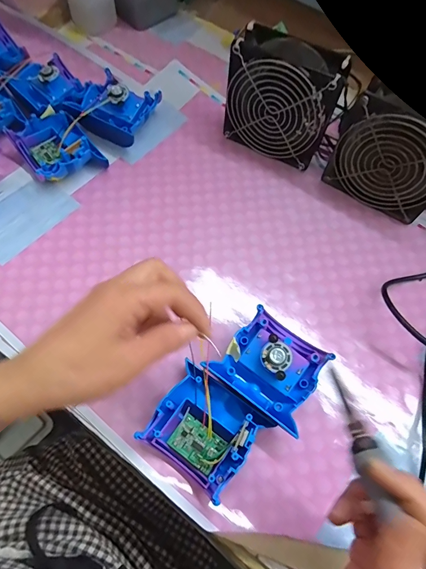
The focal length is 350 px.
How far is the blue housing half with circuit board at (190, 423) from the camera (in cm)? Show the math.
Edge pixels: (163, 398), (243, 465)
Actual span ≈ 8.9 cm
Span in pixels = √((243 - 163)² + (465 - 398)²) = 104 px
Distance from the camera = focal length × actual span / span in pixels = 350 × 8.9 / 104 = 30.0 cm
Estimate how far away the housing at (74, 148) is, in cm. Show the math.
Edge pixels: (5, 130), (108, 166)
Actual span ≈ 13.0 cm
Span in pixels = √((108 - 5)² + (166 - 130)²) = 109 px
Distance from the camera = focal length × actual span / span in pixels = 350 × 13.0 / 109 = 41.7 cm
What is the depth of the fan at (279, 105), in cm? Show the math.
Edge pixels: (298, 38), (257, 152)
Actual span ≈ 14.0 cm
Span in pixels = √((298 - 257)² + (152 - 38)²) = 121 px
Distance from the camera = focal length × actual span / span in pixels = 350 × 14.0 / 121 = 40.5 cm
